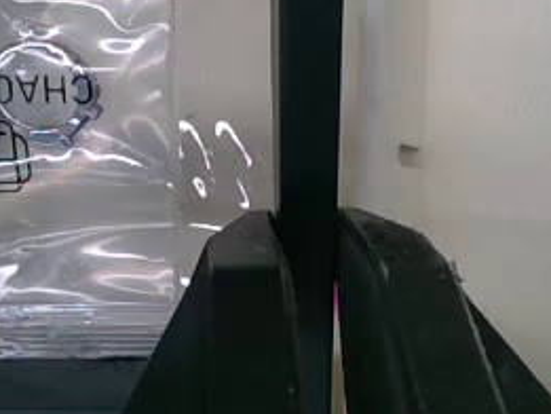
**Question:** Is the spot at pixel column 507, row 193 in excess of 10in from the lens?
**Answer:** nope

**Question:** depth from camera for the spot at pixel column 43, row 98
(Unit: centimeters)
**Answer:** around 9.9cm

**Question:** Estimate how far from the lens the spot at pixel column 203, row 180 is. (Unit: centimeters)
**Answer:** around 10.3cm

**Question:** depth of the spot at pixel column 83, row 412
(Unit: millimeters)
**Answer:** around 103mm

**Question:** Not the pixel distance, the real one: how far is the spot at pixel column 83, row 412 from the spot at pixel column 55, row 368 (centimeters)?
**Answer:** around 0.8cm

